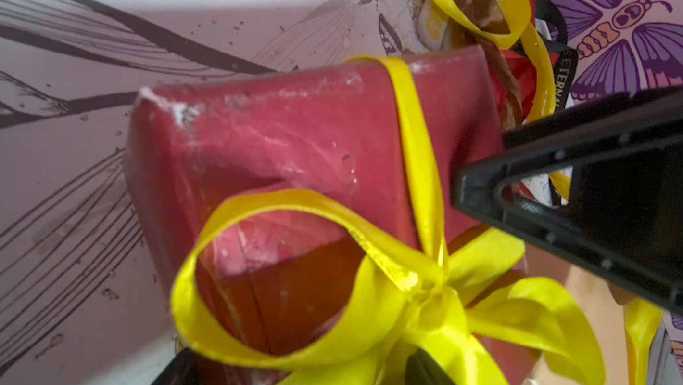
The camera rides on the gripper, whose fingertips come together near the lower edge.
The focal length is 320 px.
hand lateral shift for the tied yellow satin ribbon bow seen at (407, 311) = 0.03 meters to the right.
